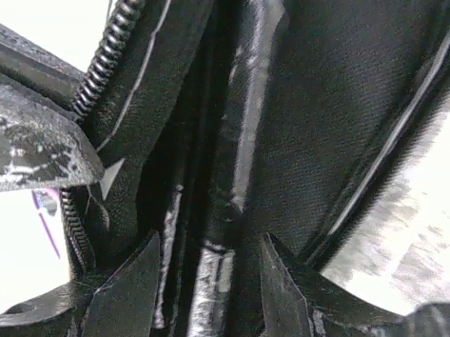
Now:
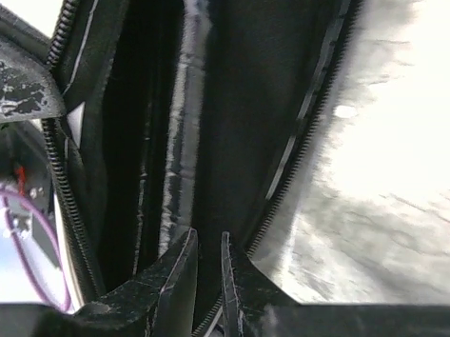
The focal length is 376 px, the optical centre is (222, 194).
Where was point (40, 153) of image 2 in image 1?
hidden
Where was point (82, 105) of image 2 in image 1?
moved
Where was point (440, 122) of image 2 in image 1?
out of view
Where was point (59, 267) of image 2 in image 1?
hidden
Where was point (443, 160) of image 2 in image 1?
out of view
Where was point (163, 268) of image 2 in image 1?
on the gripper
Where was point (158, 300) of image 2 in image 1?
on the gripper
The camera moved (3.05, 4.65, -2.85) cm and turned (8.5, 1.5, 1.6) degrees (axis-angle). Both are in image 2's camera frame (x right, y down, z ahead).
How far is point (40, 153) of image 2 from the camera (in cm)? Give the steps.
Same point in image 1: hidden, so can't triangulate
Depth by eye ≈ 37.3 cm
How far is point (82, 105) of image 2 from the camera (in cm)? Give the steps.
Same point in image 1: it moved, so can't triangulate
Depth by eye ≈ 10.7 cm
